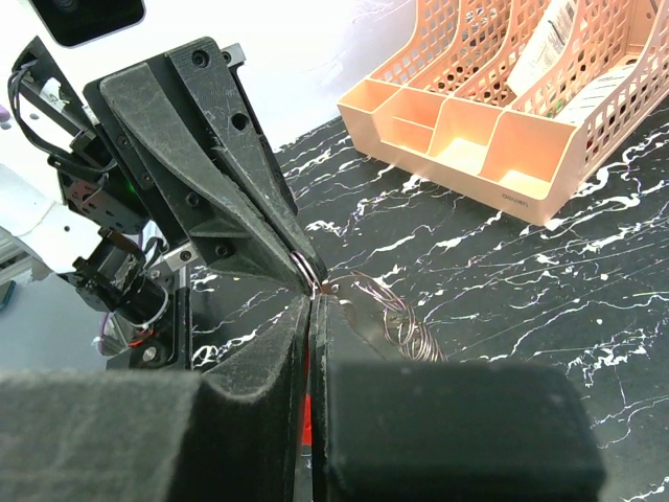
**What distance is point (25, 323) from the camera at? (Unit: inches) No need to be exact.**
28

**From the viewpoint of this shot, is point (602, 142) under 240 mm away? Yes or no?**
no

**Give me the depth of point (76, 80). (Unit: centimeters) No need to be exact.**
18

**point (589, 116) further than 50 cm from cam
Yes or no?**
no

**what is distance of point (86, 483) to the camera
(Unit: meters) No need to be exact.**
0.03

